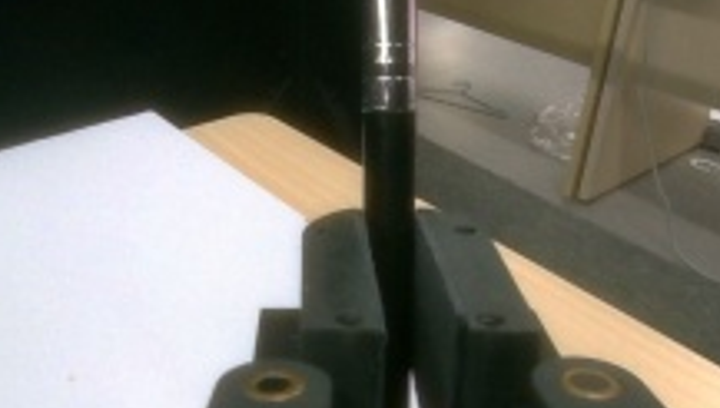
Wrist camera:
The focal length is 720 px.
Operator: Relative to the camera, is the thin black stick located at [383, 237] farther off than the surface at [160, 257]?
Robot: Nope
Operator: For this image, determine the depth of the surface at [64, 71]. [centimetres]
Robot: About 71.3 centimetres
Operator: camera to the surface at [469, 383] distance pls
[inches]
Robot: About 3.0 inches
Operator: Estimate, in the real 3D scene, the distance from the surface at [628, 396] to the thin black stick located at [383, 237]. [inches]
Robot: About 1.5 inches
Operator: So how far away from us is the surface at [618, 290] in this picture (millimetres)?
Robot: About 1706 millimetres
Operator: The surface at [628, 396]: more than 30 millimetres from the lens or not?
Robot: Yep
